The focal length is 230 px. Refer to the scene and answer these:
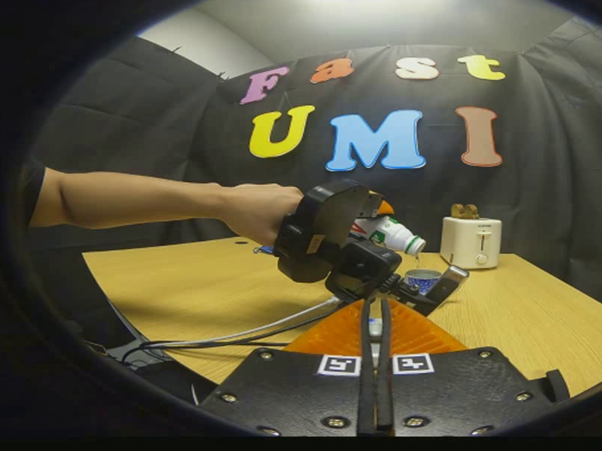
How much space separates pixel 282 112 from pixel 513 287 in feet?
3.61

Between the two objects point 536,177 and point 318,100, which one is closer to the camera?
point 536,177

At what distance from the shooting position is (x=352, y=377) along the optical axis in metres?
0.06

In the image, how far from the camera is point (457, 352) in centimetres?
5.5

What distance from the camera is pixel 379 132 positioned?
2.357ft

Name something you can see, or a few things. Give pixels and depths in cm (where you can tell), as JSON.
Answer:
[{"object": "cream toaster", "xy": [470, 241], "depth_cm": 43.0}, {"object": "cable", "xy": [243, 341]}, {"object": "pale teapot lid", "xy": [373, 327], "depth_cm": 10.0}]

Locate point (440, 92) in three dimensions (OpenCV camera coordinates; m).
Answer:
(0.491, -0.607, 0.588)

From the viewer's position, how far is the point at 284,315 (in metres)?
0.32

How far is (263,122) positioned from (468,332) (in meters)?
1.11

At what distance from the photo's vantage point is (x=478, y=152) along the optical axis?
1.829 ft

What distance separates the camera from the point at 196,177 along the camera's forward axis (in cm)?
96.5

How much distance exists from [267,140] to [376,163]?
19.98 inches

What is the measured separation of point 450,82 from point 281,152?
79.8 centimetres

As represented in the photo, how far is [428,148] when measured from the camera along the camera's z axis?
643mm

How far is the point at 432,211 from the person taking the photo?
25.80 inches

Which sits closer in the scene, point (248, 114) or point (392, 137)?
point (392, 137)

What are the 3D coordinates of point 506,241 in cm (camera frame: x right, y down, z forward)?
(69.9, 6.3, 53.2)
